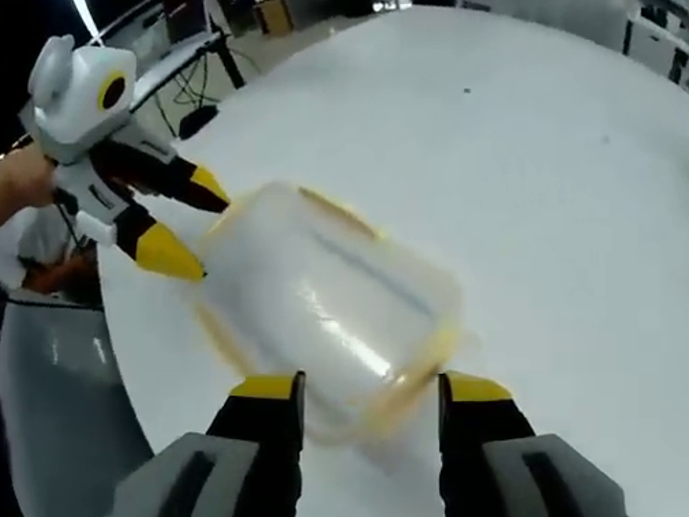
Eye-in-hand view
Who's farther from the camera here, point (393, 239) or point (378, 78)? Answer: Point (378, 78).
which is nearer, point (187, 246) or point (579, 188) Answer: Point (579, 188).
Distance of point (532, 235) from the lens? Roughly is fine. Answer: Around 0.21 m.
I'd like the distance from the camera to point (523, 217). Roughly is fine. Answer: Around 0.22 m.
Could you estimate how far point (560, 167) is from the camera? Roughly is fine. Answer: Around 0.23 m.
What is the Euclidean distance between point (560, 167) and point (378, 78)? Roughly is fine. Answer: Around 0.32 m.
